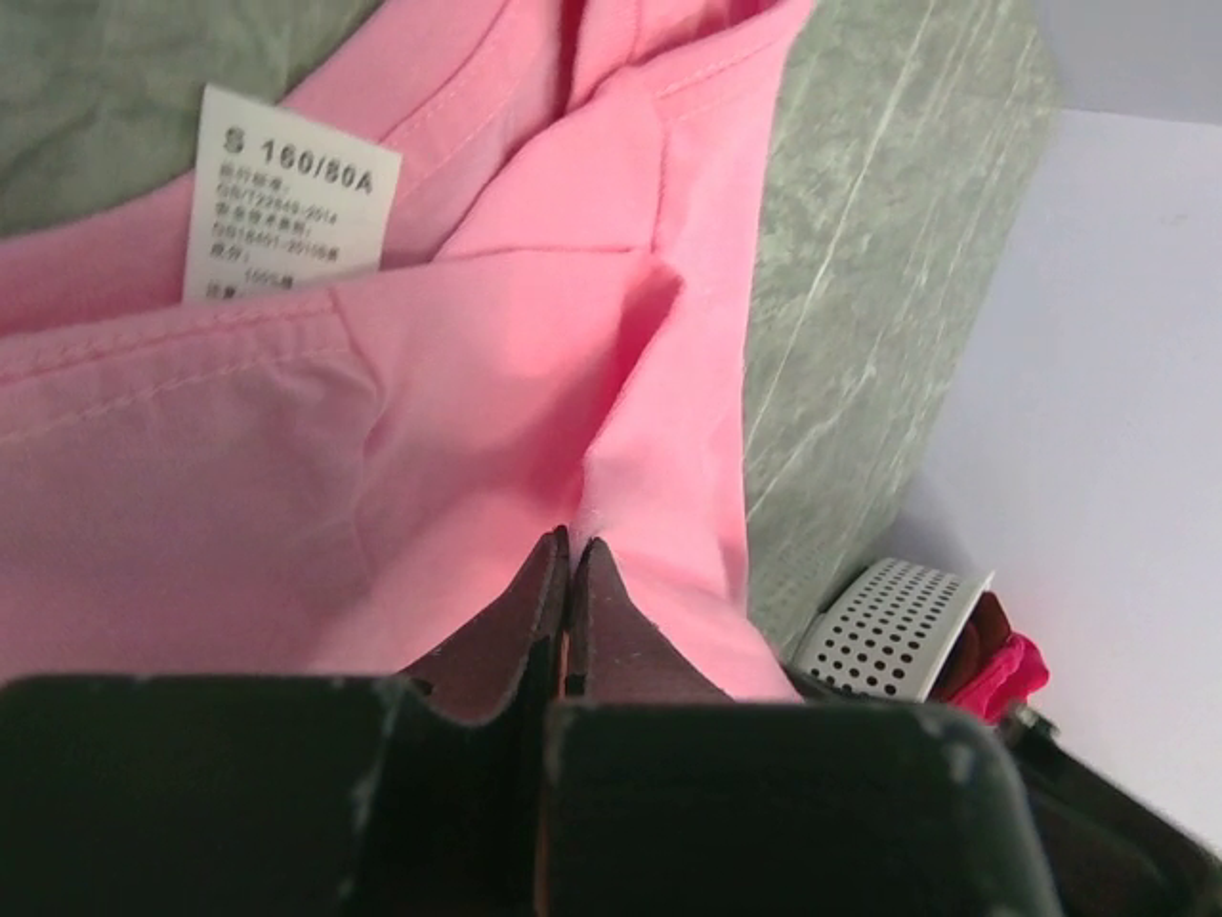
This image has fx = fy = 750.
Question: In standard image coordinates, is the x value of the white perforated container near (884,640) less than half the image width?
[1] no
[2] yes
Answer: 1

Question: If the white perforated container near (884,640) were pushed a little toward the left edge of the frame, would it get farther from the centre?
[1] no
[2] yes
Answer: 1

